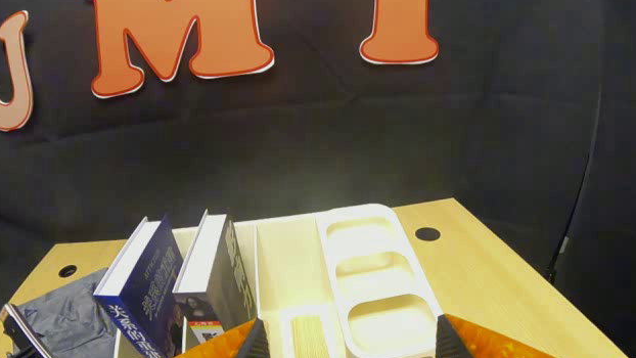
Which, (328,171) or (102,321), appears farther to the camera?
(328,171)

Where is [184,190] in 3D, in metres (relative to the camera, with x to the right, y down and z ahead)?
(-0.293, 0.027, 0.682)

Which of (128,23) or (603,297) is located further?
(603,297)

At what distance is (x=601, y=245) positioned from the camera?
2.057 feet

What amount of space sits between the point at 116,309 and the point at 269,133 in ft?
1.555

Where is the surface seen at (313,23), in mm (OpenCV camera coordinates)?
(-12, -309, 517)

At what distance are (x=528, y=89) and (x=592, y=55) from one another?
244 mm

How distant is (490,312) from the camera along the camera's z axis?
0.422m

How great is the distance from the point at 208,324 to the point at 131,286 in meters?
0.078

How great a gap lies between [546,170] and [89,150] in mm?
1104

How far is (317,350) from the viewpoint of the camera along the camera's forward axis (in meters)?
0.402

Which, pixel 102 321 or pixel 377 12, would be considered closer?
pixel 102 321

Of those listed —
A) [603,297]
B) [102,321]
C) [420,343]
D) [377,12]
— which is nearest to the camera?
[420,343]

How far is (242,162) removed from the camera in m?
0.662

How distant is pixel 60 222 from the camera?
624 millimetres

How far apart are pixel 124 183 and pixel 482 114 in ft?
2.672

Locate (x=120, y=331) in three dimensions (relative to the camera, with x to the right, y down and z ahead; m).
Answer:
(-0.228, 0.191, 0.285)

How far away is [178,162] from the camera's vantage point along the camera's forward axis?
639 mm

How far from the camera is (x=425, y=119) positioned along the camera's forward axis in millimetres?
657

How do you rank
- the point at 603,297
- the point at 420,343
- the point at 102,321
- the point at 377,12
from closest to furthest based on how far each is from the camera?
1. the point at 420,343
2. the point at 102,321
3. the point at 377,12
4. the point at 603,297

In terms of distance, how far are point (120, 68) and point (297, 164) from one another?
0.423 metres

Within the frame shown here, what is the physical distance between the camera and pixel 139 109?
55.7cm

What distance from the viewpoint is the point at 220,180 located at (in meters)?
0.680
